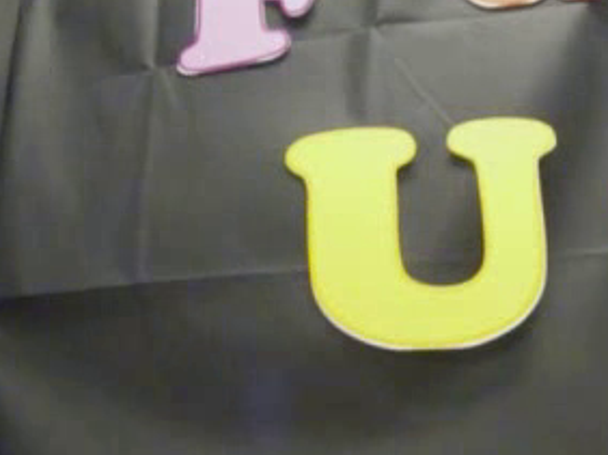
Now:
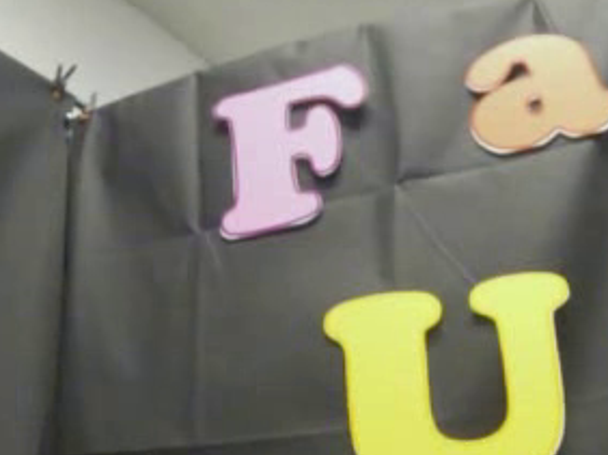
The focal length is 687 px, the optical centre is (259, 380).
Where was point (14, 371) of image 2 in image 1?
out of view
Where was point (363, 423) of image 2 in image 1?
[323, 262]
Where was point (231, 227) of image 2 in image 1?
[190, 63]
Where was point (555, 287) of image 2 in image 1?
[540, 135]
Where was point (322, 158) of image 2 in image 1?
[294, 0]
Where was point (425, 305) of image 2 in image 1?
[399, 141]
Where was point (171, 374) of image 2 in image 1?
[113, 215]
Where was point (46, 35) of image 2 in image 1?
out of view
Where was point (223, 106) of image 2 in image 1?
out of view
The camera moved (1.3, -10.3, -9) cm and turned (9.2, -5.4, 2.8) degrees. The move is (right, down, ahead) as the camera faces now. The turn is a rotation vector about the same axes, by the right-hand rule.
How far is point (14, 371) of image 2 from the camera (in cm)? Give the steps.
In image 1: out of view, so can't triangulate
Depth ≈ 122.9 cm
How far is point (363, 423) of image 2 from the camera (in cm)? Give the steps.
In image 1: (323, 262)
Lens distortion: too large to triangulate
Depth ≈ 100.5 cm
